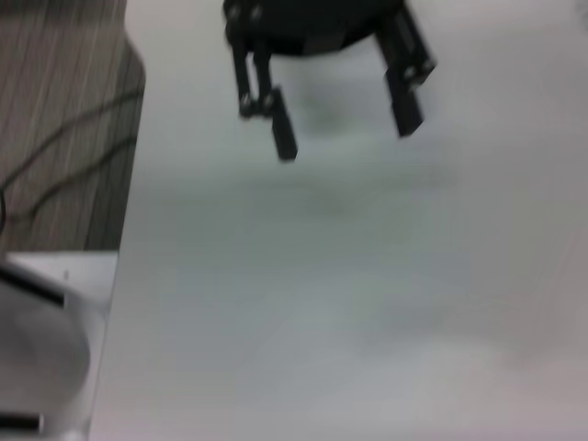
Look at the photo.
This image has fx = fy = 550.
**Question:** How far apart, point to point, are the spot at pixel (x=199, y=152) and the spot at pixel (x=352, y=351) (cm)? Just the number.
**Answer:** 15.7

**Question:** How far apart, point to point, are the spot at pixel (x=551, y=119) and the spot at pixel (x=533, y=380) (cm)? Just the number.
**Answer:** 15.0

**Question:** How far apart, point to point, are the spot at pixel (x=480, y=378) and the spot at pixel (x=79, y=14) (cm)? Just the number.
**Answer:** 158.4

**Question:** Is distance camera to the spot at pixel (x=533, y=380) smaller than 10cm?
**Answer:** No.

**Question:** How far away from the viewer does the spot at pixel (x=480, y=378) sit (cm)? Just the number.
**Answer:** 27.8

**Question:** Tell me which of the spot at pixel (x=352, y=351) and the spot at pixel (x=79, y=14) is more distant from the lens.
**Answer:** spot at pixel (x=79, y=14)

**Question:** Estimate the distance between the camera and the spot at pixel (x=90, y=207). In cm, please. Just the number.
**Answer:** 132.7

